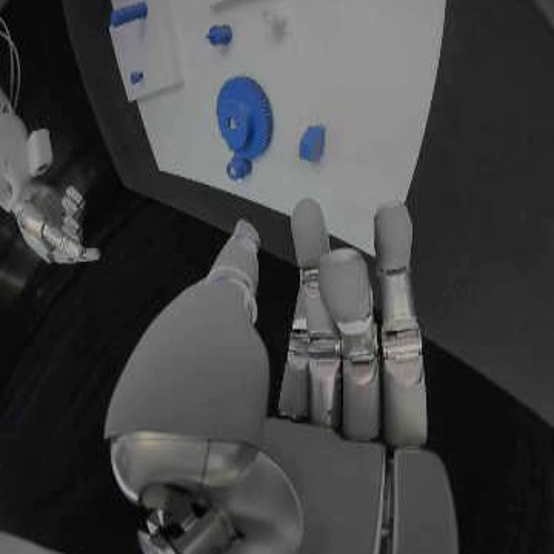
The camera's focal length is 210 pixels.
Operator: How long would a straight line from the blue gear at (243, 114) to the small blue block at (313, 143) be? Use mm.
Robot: 64
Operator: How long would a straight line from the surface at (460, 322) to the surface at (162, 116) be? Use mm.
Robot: 407
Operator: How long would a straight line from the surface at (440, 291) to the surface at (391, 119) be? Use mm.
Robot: 126
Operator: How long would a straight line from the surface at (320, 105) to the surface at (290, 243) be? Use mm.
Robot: 137
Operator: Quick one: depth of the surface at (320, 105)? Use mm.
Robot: 134
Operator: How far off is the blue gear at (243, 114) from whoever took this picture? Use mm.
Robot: 153
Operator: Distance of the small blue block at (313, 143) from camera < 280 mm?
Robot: yes
